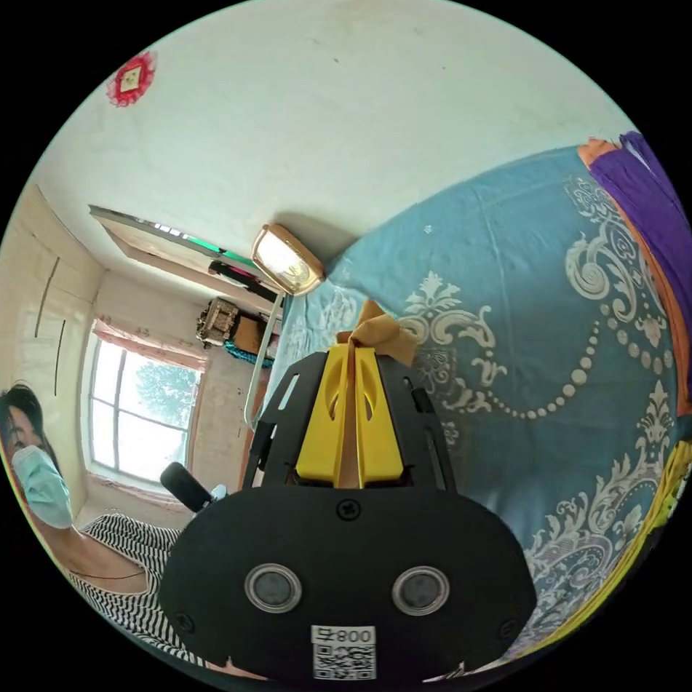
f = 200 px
Q1. Report the depth value at the spot at pixel column 264, row 207.
A1. Its depth is about 0.602 m.

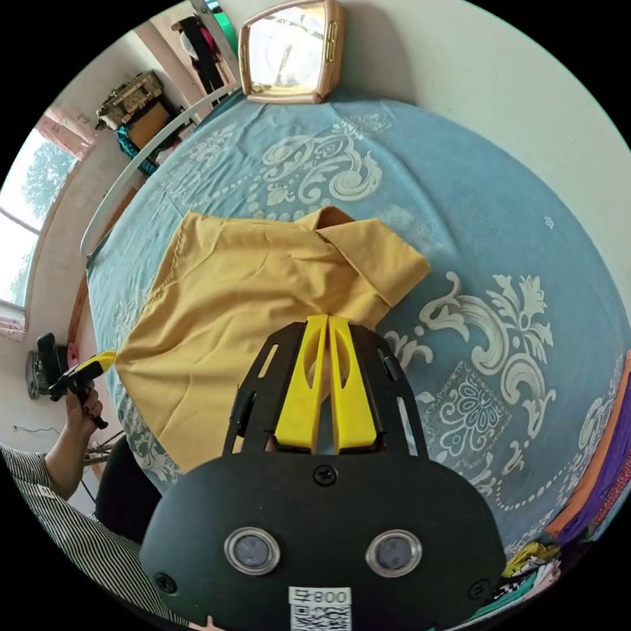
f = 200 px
Q2. Report the depth value at the spot at pixel column 485, row 225.
A2. Its depth is about 0.166 m.

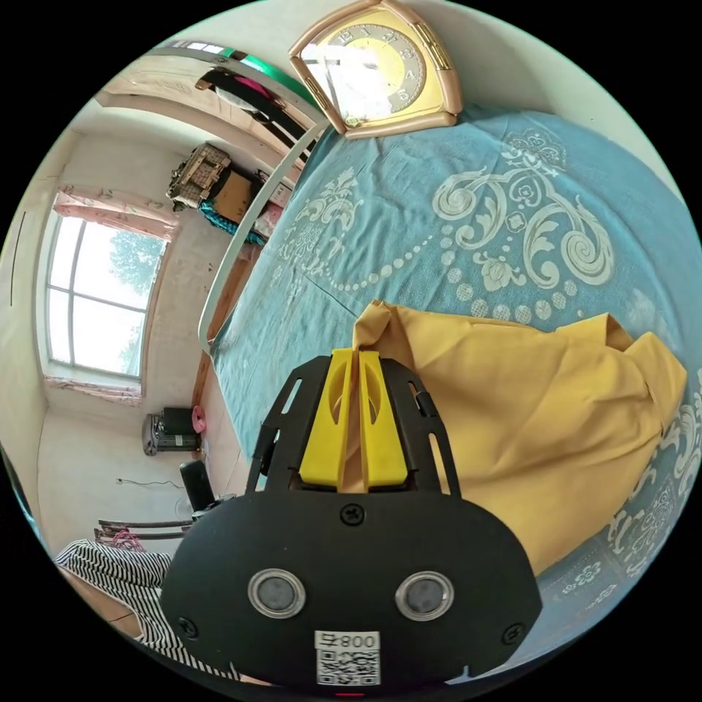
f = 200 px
Q3. Report the depth value at the spot at pixel column 504, row 278.
A3. Its depth is about 0.151 m.

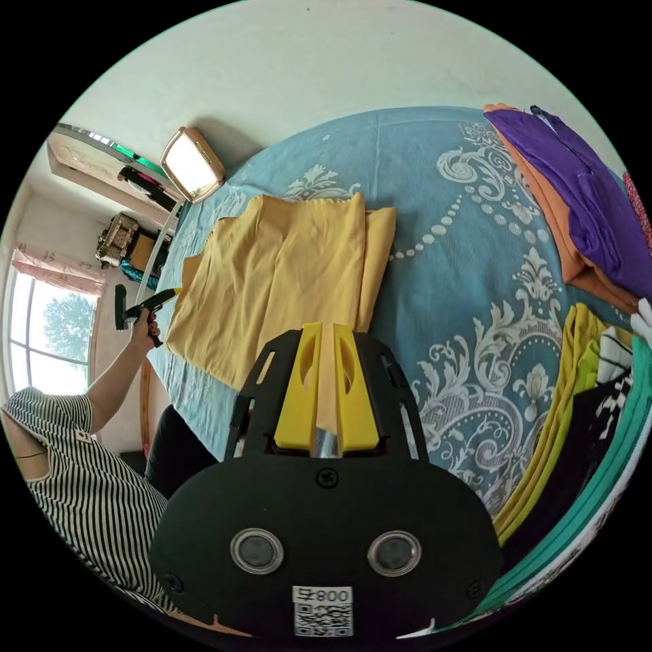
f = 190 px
Q4. Report the depth value at the spot at pixel column 313, row 257.
A4. Its depth is about 0.255 m.

